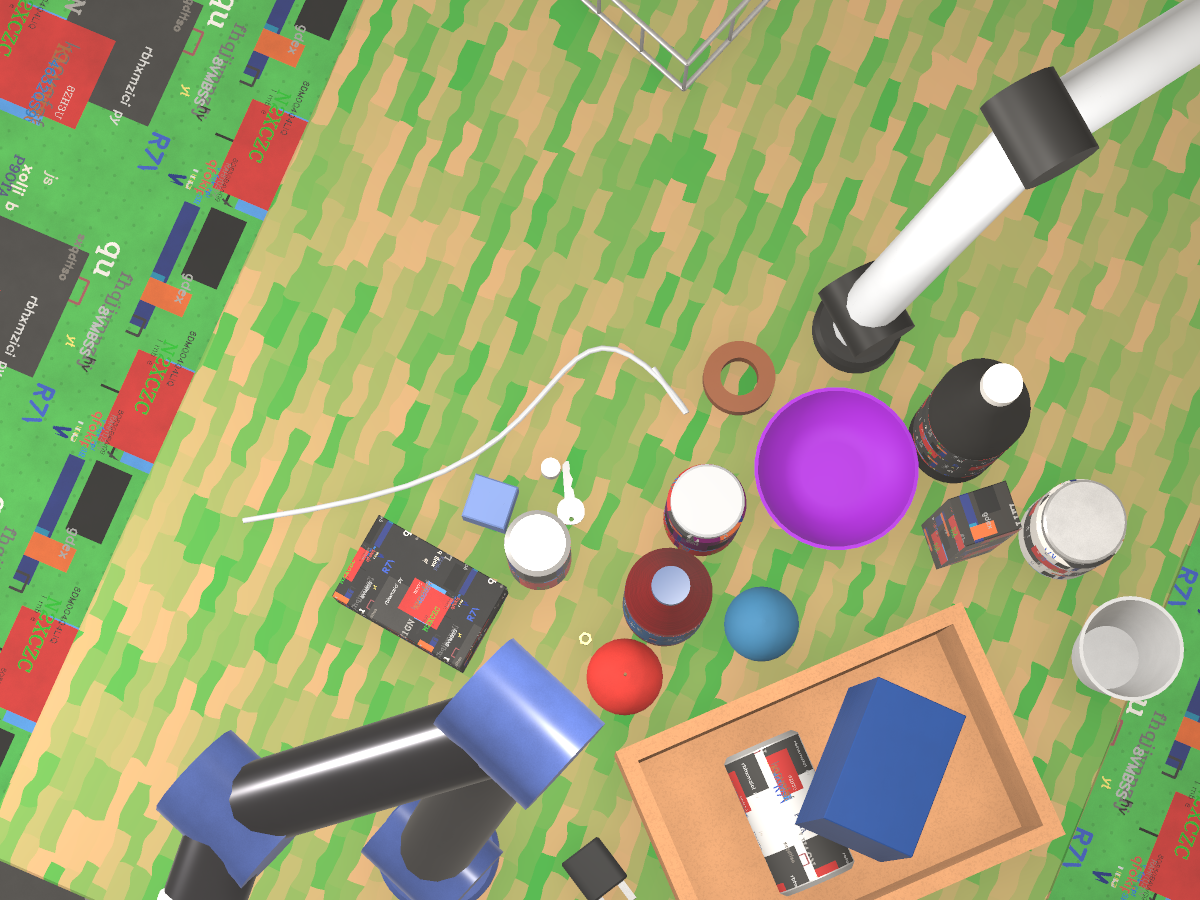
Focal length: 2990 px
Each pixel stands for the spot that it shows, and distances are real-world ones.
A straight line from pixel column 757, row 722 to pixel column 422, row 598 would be 1.0 ft long.
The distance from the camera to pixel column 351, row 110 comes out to 8.4 ft.
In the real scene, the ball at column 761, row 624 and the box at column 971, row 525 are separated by 0.7 ft, point to point.
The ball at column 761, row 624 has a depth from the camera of 8.0 ft.
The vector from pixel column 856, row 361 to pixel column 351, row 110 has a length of 1.6 ft.
